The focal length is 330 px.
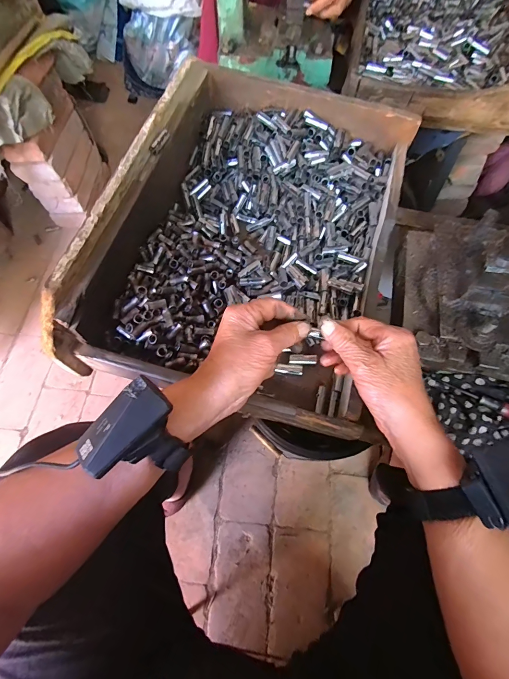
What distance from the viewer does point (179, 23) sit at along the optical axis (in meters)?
1.080

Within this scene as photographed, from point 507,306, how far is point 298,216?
305mm

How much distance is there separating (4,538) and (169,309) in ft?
0.893

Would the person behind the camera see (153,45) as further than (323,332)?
Yes

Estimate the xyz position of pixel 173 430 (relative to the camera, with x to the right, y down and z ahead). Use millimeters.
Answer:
(-66, 75, 272)

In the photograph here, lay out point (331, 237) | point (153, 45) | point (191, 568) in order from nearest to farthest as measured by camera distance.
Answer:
1. point (331, 237)
2. point (191, 568)
3. point (153, 45)

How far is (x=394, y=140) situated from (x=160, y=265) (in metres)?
0.418

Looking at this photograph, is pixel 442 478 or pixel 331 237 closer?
pixel 442 478

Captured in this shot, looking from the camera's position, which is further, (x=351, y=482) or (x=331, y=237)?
(x=351, y=482)

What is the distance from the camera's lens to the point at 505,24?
0.651m

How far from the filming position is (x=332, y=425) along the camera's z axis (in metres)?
0.381

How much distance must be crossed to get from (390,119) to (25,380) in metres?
0.952

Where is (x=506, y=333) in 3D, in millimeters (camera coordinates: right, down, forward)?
(332, -9, 438)

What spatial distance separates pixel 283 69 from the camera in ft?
2.110

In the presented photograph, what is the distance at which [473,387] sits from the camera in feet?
1.368

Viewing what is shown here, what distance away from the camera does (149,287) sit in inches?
16.68

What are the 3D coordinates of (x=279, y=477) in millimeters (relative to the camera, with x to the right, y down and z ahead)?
(55, 307, 743)

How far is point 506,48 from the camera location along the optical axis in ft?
2.060

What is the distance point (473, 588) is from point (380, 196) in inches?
19.23

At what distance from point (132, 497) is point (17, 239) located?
1.083 meters

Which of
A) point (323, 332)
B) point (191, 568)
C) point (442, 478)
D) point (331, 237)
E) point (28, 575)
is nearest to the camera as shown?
point (28, 575)

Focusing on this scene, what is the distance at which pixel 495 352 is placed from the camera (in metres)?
0.406

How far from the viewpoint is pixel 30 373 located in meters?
0.841
